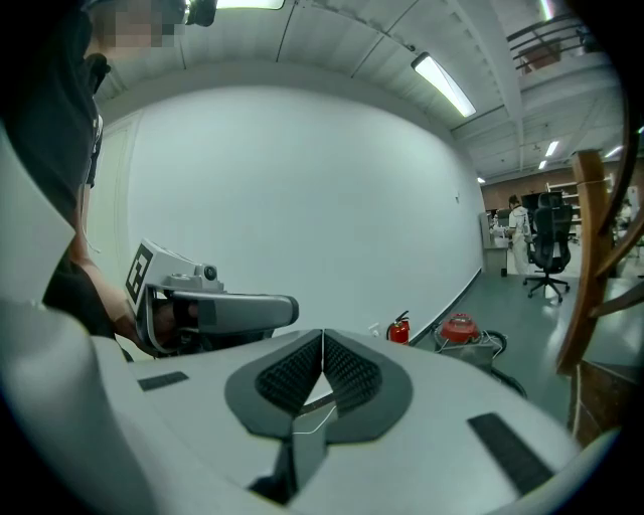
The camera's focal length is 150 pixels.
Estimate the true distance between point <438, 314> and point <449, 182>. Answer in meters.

1.584 meters

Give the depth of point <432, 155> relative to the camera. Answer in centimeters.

132.5 centimeters

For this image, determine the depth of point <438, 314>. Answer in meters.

1.284 meters

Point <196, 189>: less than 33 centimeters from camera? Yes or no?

No

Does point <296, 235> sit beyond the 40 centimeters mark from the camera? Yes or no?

Yes

